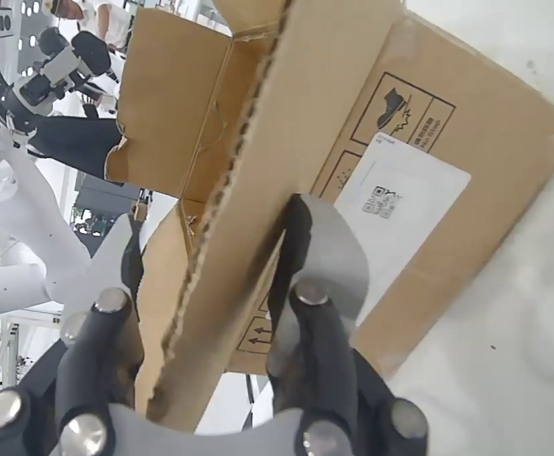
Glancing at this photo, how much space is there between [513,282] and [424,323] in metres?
0.065

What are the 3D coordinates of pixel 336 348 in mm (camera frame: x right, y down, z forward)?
(13, 28, 77)

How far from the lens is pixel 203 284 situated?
9.6 centimetres

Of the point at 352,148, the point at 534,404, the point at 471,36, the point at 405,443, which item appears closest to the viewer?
the point at 405,443

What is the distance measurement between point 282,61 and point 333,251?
0.174 feet

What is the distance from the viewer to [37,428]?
0.189 feet

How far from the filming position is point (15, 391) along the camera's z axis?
5.9 centimetres

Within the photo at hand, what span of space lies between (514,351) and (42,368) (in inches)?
9.95

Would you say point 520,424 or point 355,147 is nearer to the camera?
point 355,147

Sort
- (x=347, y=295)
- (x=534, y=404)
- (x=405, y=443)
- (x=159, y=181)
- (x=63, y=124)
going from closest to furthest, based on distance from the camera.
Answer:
(x=405, y=443) → (x=347, y=295) → (x=534, y=404) → (x=159, y=181) → (x=63, y=124)

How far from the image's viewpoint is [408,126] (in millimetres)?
176

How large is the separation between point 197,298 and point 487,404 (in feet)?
0.725

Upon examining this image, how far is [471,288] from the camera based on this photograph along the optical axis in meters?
0.248

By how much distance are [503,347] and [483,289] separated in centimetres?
3.8

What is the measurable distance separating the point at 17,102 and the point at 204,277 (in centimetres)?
44.6

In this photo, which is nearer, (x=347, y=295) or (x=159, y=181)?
(x=347, y=295)

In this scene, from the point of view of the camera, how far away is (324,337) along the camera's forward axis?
7.8 centimetres

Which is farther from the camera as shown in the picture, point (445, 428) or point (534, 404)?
point (445, 428)

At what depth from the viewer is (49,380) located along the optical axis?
0.065 metres

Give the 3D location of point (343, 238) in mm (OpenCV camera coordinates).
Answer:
(19, 3, 100)

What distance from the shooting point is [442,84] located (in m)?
0.169

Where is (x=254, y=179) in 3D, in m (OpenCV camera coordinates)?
(-0.007, -0.014, 0.098)

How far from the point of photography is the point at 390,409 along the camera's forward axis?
7.2cm
